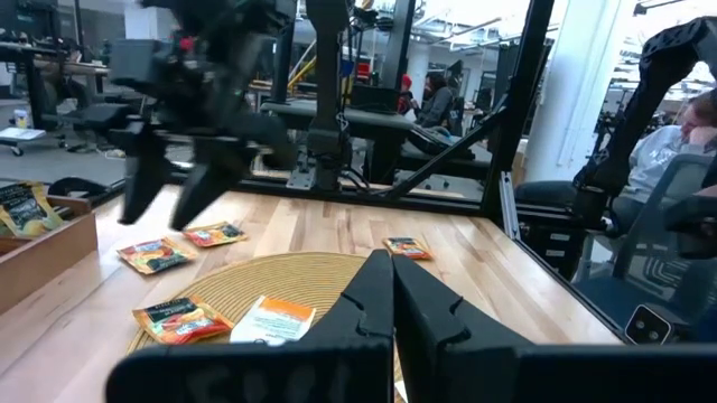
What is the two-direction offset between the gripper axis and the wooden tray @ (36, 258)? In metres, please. 0.343 left / 0.120 down
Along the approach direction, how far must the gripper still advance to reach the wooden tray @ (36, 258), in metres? 0.228
